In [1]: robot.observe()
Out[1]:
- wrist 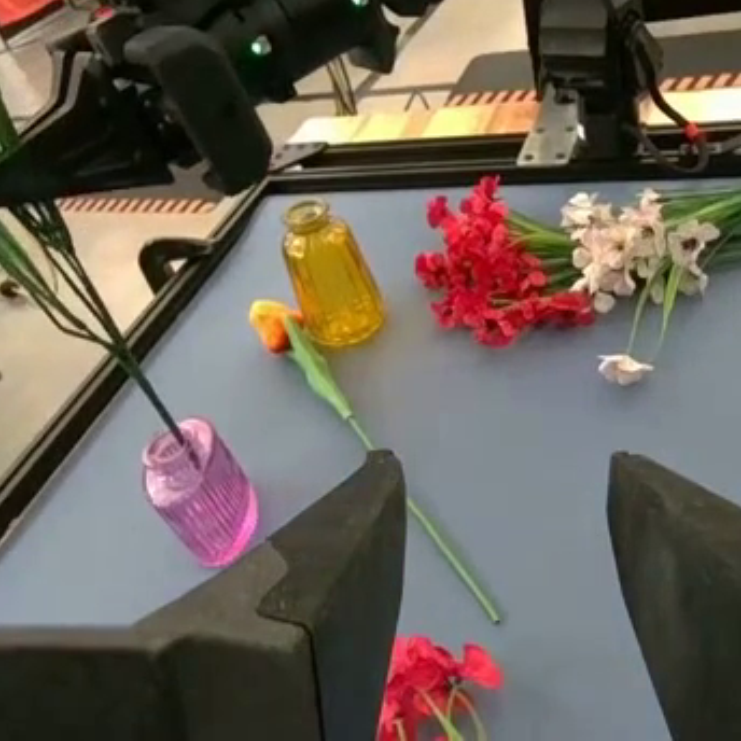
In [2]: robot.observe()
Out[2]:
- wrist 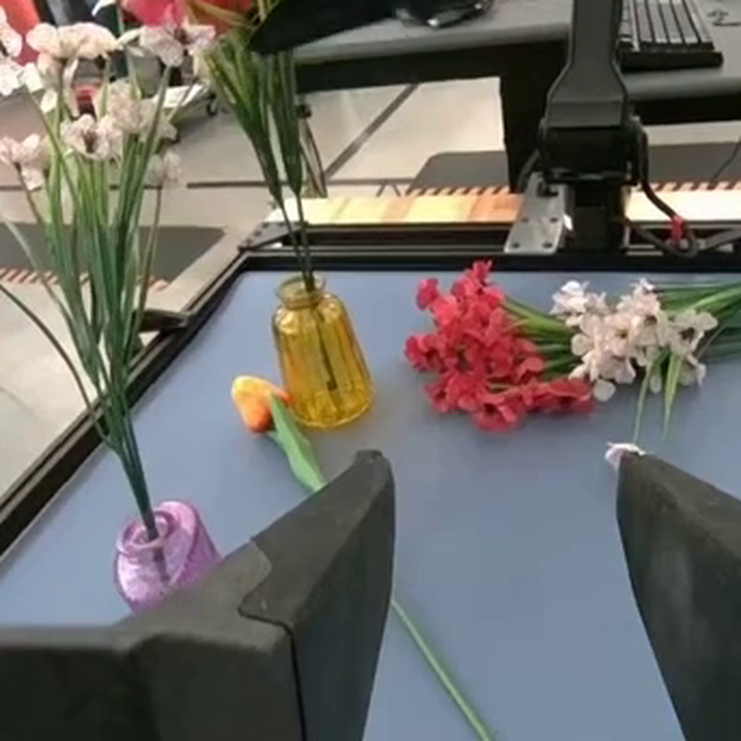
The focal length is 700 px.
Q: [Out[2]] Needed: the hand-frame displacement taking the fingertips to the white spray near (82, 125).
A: 190 millimeters to the left; 47 millimeters up; 262 millimeters forward
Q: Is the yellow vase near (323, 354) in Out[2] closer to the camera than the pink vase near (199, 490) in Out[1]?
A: no
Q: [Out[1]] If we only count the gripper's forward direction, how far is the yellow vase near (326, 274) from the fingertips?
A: 413 millimeters
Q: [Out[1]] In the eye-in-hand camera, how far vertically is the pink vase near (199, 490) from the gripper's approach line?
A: 152 millimeters down
